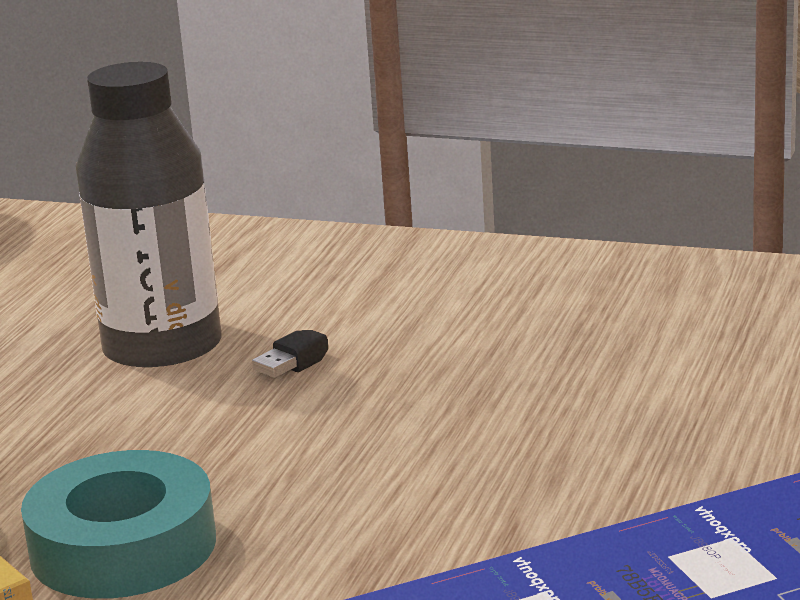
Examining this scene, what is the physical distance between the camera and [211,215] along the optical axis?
34.45 inches

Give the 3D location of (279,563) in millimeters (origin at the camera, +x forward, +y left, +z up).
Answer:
(599, 38, -83)

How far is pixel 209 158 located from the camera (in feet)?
10.331

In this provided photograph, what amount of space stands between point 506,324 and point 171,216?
139 mm

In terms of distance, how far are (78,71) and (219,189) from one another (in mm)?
1138

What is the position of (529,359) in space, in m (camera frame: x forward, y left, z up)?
(0.718, -0.049, -0.023)

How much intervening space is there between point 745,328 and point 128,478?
25.2 centimetres

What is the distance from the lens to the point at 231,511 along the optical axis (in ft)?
2.066

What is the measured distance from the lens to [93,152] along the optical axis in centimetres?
70.8

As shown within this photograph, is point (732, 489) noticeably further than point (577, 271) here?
No

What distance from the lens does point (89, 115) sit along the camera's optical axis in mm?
3895

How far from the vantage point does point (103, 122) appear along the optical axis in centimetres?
70.6

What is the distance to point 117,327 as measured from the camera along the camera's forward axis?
0.730 m

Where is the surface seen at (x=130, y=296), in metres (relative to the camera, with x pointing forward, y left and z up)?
(0.722, 0.102, 0.001)

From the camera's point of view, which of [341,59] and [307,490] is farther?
[341,59]

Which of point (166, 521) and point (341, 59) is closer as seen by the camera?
point (166, 521)

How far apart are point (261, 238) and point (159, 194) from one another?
143 millimetres

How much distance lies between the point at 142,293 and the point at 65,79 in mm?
3503

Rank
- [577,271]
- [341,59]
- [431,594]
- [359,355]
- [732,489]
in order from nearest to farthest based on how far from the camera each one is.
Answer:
[431,594] < [732,489] < [359,355] < [577,271] < [341,59]

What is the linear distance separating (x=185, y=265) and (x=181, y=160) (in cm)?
4.1

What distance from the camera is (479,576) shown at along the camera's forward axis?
56.6 cm

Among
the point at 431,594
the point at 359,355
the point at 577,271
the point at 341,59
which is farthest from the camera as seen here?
the point at 341,59

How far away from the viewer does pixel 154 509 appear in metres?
0.597
